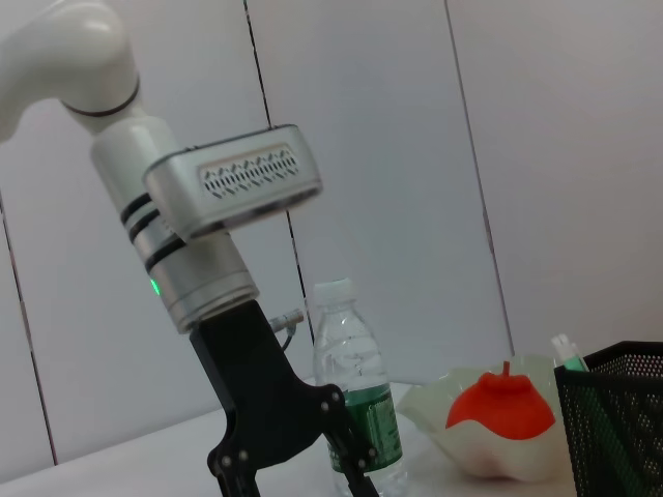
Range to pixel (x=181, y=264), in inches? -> 14.3 inches.
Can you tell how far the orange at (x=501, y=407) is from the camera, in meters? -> 0.500 meters.
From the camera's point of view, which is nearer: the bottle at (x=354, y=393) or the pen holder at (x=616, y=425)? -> The pen holder.
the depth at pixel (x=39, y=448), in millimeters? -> 797 millimeters.
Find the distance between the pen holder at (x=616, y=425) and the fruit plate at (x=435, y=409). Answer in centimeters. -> 25.6 centimeters.
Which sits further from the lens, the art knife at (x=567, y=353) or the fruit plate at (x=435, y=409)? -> The fruit plate.
